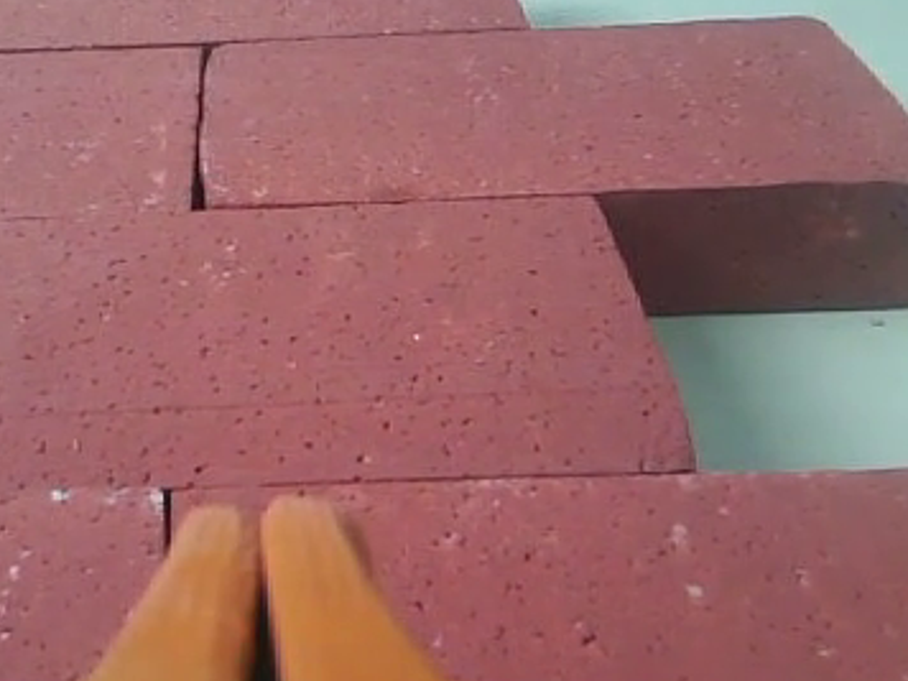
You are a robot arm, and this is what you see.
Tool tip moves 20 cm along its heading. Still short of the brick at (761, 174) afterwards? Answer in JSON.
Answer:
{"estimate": true}
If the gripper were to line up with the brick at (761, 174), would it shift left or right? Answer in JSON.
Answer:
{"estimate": "right"}
